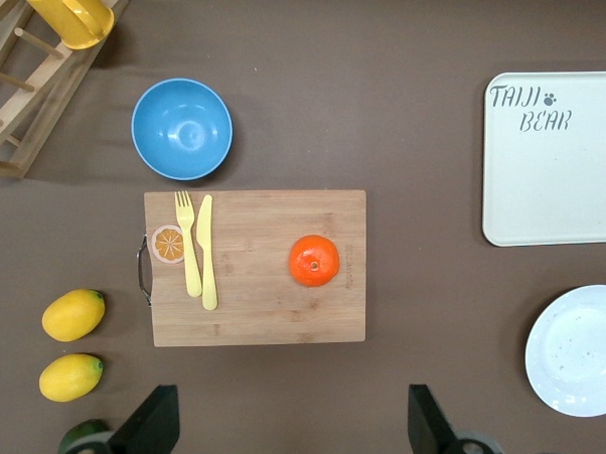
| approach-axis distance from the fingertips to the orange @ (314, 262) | 38.0 cm |
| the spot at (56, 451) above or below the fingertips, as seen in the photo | below |
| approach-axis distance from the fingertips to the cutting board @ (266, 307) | 43.2 cm |
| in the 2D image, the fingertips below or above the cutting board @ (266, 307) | below |
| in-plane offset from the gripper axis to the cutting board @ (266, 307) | 7.2 cm to the left, 7.1 cm down |
